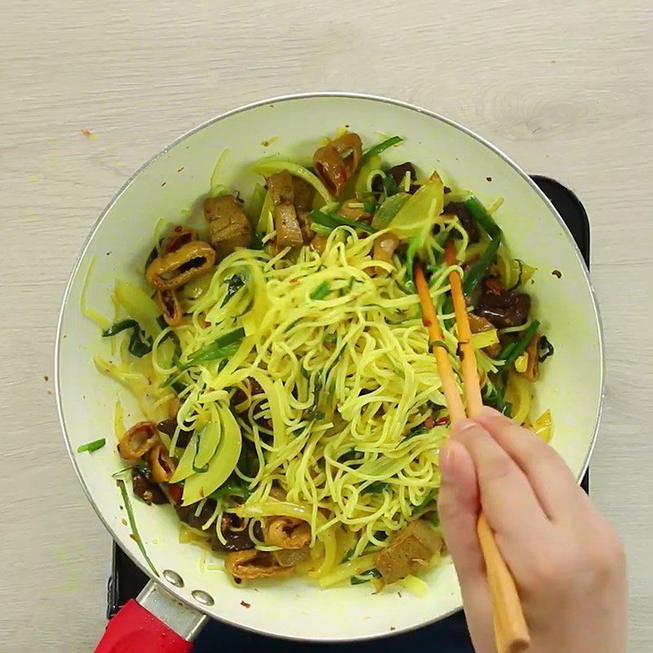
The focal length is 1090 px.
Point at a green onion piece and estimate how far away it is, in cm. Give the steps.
Pixel: (134, 524)
Edges: (118, 478), (155, 575)
Apparent size = sqrt((155 - 118)**2 + (575 - 478)**2) = 104 px
Real size ~ 5.0 cm
Depth = focal length * real size / apparent size = 1090 * 5.0 / 104 = 52.4 cm
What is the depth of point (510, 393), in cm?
55.3
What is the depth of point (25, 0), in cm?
60.3
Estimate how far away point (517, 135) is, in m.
0.589
